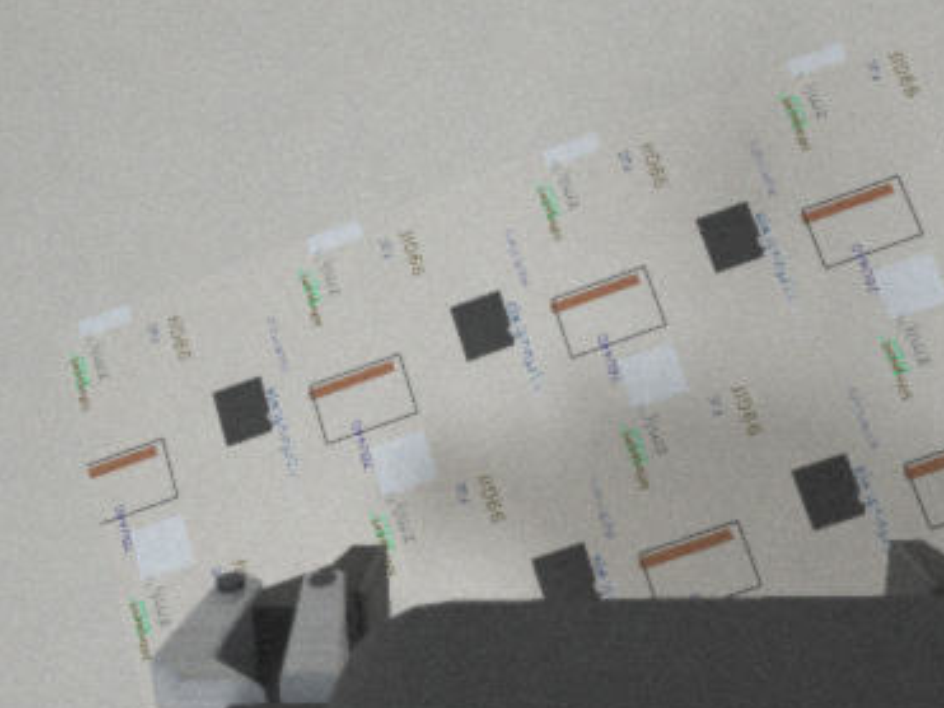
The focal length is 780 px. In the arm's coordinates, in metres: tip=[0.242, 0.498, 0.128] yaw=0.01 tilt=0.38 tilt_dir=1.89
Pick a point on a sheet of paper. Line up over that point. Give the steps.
Sheet of paper: at (632, 378)
Going straight down, the gripper lands at: (640, 541)
Error right in the image: about -0.002 m
Error up in the image: about 0.048 m
Image right, in the arm's axes = (cos(yaw), sin(yaw)) = (cos(0.01), sin(0.01)) = (1.000, 0.010)
Image up, in the arm's axes = (-sin(yaw), cos(yaw)) = (-0.010, 1.000)
Move = error right * image right + error up * image up = -0.002 * (1.000, 0.010) + 0.048 * (-0.010, 1.000) = (-0.002, 0.048) m
New position = tip + move = (0.242, 0.498) + (-0.002, 0.048) = (0.240, 0.546) m
Distance to move = sqrt((-0.002)^2 + 0.048^2) = 0.048 m
Lined up to begin with (within 0.02 m)? 0.048 >= 0.02, so no
